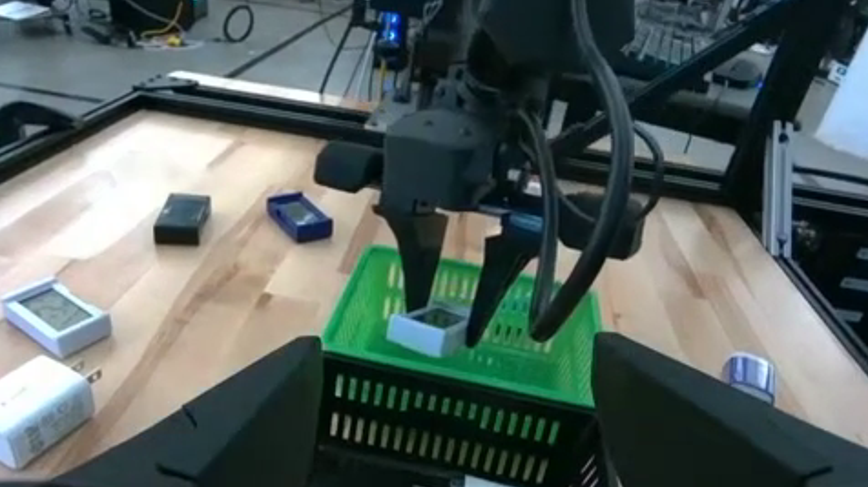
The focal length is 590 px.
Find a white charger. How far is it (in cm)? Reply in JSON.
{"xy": [30, 409], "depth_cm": 27.7}
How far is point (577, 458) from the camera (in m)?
0.285
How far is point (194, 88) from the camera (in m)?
0.758
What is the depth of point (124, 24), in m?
4.060
